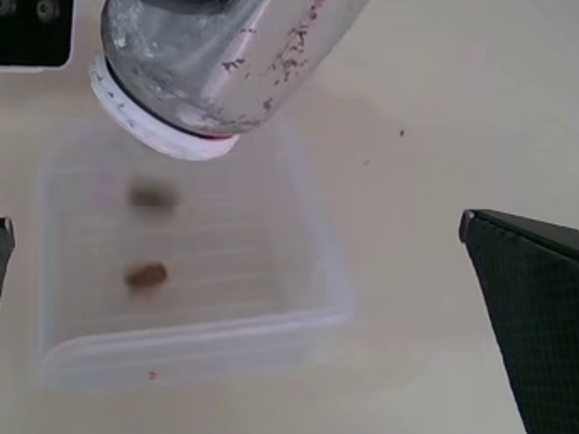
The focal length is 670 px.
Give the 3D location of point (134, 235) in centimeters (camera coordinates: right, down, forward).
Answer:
(-6.2, 0.7, 26.0)

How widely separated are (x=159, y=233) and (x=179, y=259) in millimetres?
14

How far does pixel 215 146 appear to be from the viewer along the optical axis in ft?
0.605

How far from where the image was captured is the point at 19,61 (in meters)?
0.201

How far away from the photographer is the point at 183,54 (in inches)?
6.23

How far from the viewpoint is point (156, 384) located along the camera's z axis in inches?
8.71

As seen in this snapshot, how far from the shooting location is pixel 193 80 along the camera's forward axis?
16.0 cm

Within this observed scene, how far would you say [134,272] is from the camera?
24.9 cm

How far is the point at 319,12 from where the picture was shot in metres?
0.154

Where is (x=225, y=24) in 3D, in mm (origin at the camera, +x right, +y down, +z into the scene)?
(-15, -44, 151)

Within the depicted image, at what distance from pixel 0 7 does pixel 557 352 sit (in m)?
0.177

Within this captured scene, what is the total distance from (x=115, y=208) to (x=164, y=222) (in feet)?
0.069

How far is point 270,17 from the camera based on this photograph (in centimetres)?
14.9

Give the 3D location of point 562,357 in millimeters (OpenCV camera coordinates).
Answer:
(31, 16, 83)

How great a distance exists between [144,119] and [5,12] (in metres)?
0.062

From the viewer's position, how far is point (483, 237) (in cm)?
10.4
